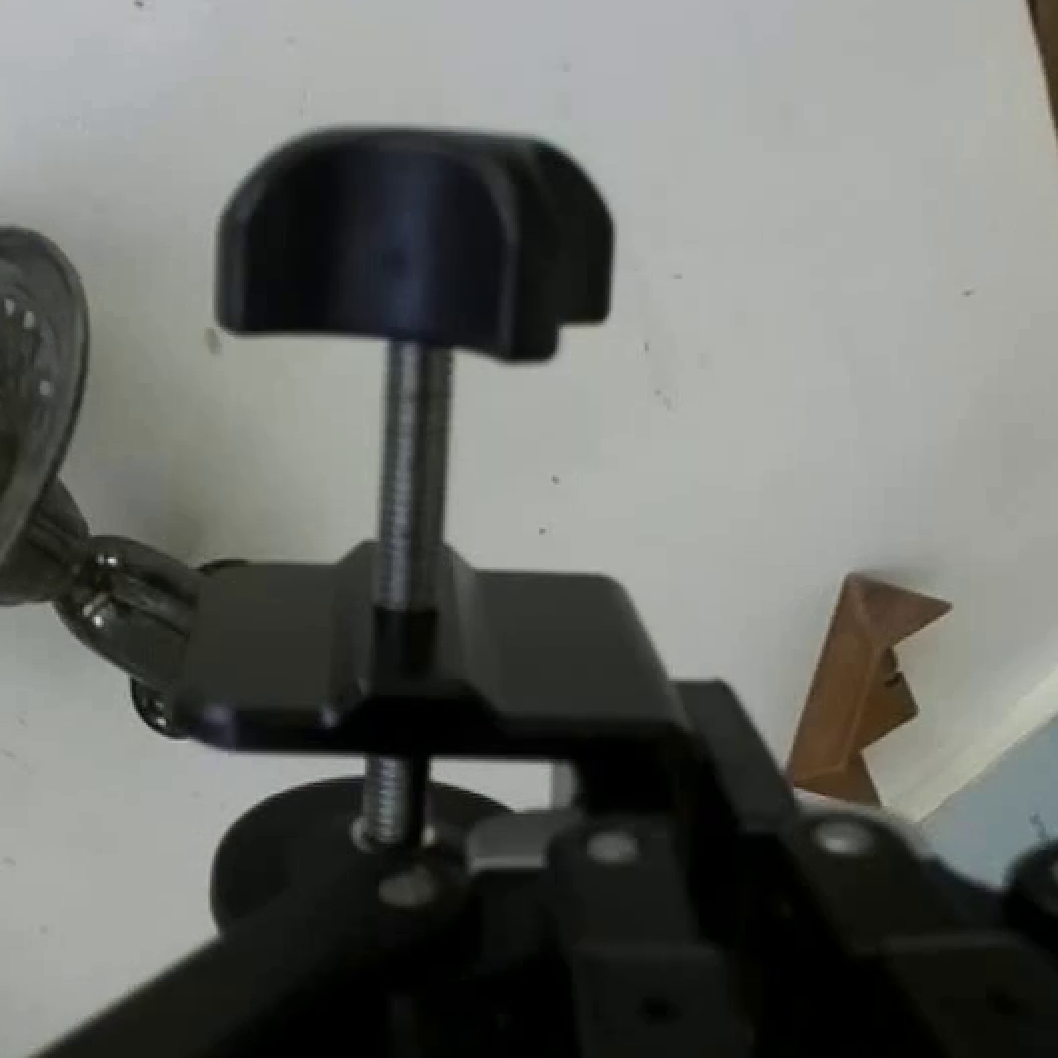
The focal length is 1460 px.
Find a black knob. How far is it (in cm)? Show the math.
Position in the image: (410, 236)
Edge pixels: (220, 222), (609, 257)
Span in pixels = sqrt((609 - 220)**2 + (257 - 222)**2) = 391 px
True span ~ 3.7 cm
Depth = focal length * true span / span in pixels = 1460 * 3.7 / 391 = 13.8 cm
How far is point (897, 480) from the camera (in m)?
0.39
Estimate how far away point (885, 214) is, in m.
0.36
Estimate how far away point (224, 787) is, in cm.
35.0
